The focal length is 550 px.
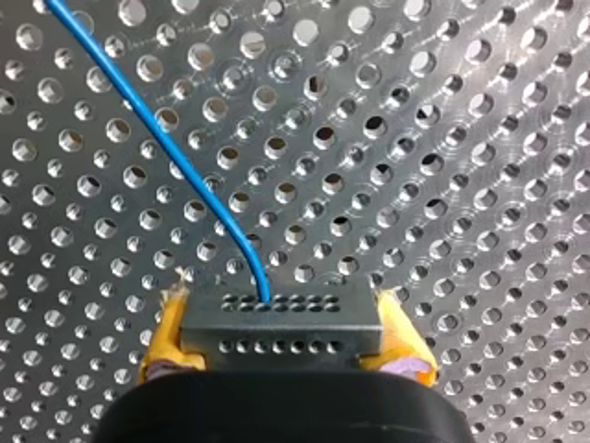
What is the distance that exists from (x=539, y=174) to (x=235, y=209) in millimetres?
126

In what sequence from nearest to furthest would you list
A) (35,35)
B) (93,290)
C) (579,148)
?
1. (35,35)
2. (579,148)
3. (93,290)

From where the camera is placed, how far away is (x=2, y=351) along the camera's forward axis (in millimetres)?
267

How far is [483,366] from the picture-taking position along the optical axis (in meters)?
0.28

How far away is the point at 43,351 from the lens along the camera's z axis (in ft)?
0.88

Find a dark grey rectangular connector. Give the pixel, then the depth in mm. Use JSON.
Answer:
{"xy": [284, 335], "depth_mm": 110}

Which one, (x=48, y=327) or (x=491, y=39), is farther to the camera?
(x=48, y=327)

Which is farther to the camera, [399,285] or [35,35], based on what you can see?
[399,285]

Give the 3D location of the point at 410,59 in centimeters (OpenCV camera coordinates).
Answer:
(4.3, -6.0, 21.1)

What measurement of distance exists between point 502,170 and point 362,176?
0.06m

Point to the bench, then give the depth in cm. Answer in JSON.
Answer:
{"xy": [476, 185], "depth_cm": 23.4}

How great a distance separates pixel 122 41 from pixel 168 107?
0.094 ft

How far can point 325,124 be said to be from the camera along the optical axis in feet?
0.73

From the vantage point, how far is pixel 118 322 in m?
0.26

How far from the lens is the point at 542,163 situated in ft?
0.76

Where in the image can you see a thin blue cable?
(150, 120)

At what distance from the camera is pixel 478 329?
0.27 meters

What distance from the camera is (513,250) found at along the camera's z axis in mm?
252

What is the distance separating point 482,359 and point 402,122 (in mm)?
127

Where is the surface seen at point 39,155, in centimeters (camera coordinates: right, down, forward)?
(-10.4, -2.7, 22.4)
